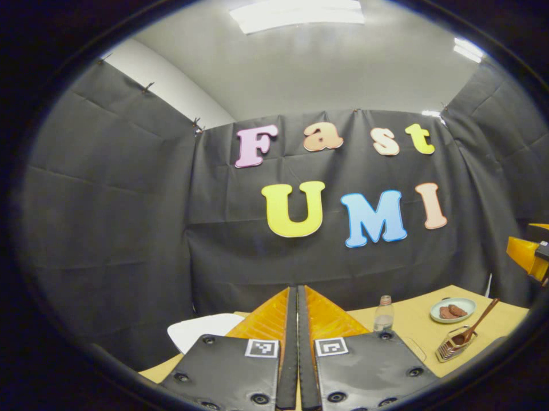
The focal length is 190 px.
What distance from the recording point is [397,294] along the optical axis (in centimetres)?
70.5

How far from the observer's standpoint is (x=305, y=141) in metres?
1.146

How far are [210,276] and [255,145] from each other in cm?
104.1

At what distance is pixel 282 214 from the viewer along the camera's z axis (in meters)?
1.013

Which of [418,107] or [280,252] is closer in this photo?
[280,252]

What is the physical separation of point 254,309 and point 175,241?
0.675 m

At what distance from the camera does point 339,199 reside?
3.138 feet

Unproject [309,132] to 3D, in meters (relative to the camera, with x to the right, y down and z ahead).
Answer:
(0.233, -0.580, 1.157)

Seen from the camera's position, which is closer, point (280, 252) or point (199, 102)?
point (280, 252)

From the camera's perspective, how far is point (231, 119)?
318.9 cm

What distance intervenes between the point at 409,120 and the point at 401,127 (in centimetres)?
14.2

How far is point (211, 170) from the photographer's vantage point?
1249 millimetres

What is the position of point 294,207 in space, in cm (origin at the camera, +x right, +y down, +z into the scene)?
(11.3, 1.3, 101.4)

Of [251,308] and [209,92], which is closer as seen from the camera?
[251,308]

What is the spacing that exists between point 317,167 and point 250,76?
2.294m

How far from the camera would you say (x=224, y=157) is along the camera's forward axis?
4.136ft

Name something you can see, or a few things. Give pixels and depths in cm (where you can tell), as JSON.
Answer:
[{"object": "plate", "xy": [452, 310]}, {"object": "wire holder", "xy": [451, 347]}, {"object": "wooden spoon", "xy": [488, 310]}, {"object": "white cooker", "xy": [202, 330]}, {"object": "small bottle", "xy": [383, 314], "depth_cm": 37.1}, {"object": "desk", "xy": [414, 325], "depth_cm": 38.3}]

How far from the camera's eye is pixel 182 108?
1919 millimetres
